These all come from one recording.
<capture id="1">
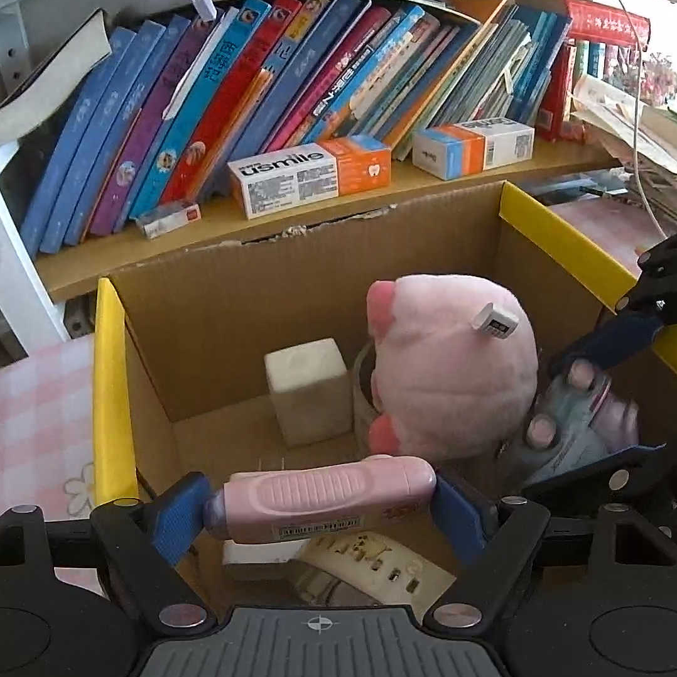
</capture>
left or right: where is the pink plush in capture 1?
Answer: right
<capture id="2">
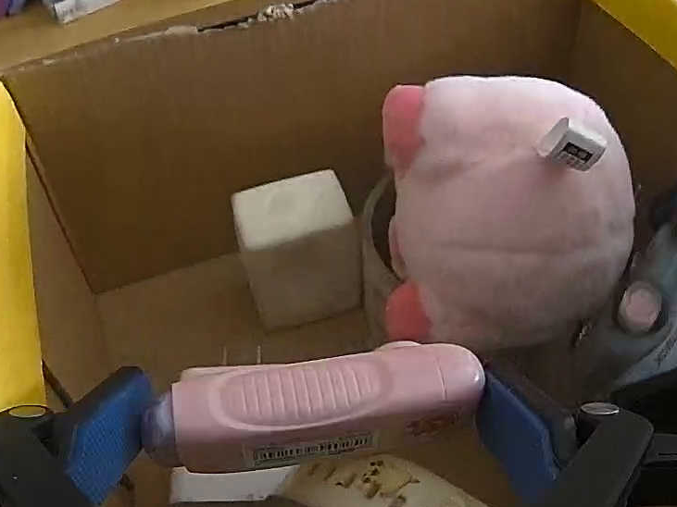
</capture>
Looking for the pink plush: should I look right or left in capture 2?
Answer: right
